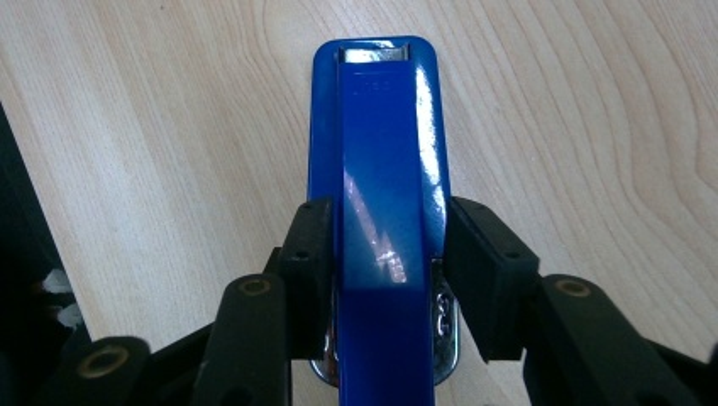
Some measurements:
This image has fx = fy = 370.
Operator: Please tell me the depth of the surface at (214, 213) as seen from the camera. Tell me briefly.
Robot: From the lens, the surface at (214, 213) is about 152 millimetres away.
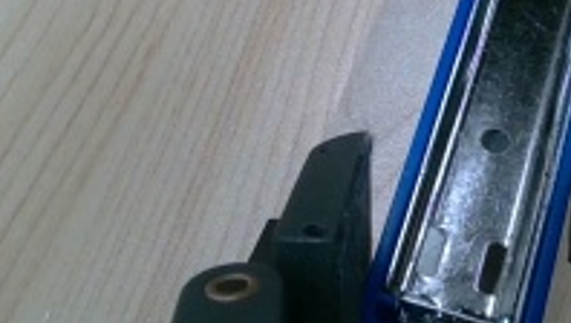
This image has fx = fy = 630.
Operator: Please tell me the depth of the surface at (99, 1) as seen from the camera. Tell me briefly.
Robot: From the lens, the surface at (99, 1) is about 166 millimetres away.
